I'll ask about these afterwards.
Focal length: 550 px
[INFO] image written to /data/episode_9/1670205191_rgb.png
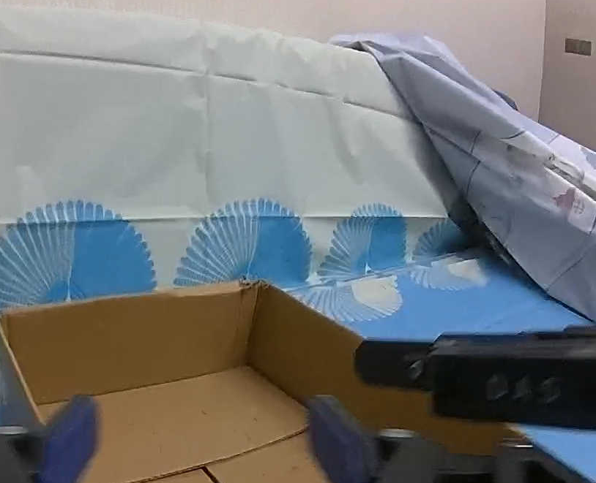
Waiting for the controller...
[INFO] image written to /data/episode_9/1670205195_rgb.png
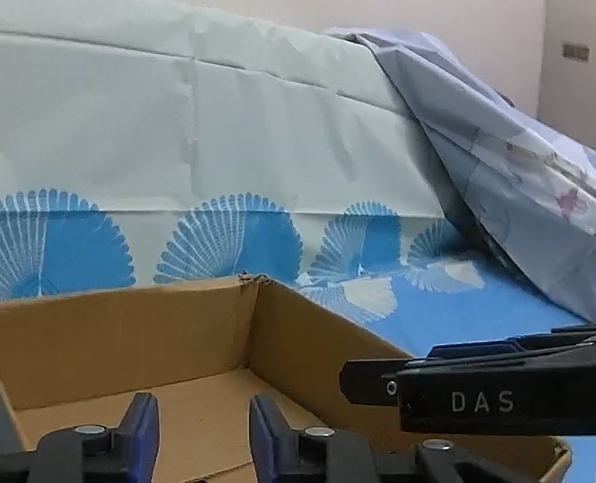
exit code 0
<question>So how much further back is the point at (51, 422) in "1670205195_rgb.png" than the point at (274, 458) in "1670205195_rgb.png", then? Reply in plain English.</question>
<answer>Roughly 29.8 cm.</answer>
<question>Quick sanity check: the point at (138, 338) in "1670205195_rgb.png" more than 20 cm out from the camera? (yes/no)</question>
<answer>Yes.</answer>
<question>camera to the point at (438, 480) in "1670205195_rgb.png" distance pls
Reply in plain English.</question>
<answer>The point at (438, 480) in "1670205195_rgb.png" sits about 8.4 cm away.</answer>
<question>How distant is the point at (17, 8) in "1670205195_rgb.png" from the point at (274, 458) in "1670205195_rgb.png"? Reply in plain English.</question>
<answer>My estimate is 66.1 cm.</answer>
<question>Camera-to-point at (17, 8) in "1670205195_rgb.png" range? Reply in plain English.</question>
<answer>It's 56.7 cm away.</answer>
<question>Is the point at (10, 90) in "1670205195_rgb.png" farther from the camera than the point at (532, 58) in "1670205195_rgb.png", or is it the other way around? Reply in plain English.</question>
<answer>It would be the point at (532, 58) in "1670205195_rgb.png".</answer>
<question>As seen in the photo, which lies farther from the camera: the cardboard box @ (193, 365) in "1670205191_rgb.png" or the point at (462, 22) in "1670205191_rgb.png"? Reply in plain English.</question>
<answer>Farther: the point at (462, 22) in "1670205191_rgb.png"</answer>
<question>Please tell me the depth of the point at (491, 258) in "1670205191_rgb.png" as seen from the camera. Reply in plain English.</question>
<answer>The depth is 127.0 cm.</answer>
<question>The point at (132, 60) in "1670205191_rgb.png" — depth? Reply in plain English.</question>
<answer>Depth: 71.4 cm.</answer>
